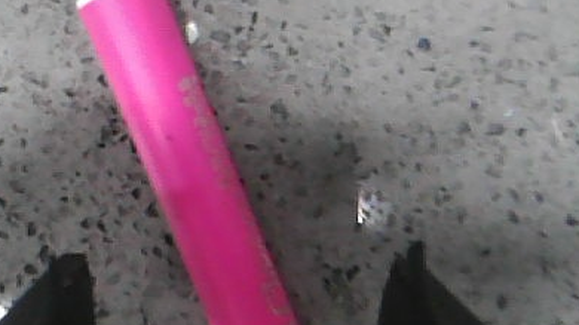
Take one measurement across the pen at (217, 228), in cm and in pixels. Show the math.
Real span ≈ 1.4 cm
Endpoints: (179, 245), (253, 214)
Span in the image = √((253 − 179)² + (245 − 214)²) = 80 px
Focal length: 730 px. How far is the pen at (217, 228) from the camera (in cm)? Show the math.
Depth = focal length × real span ÷ span in the image = 730 × 1.4 ÷ 80 = 12.8 cm
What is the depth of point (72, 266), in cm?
10.6
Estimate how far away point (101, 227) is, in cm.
14.0
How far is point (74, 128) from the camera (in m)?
0.139
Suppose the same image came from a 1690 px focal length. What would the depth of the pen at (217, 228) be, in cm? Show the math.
Depth = focal length × real span ÷ span in the image = 1690 × 1.4 ÷ 80 = 29.6 cm
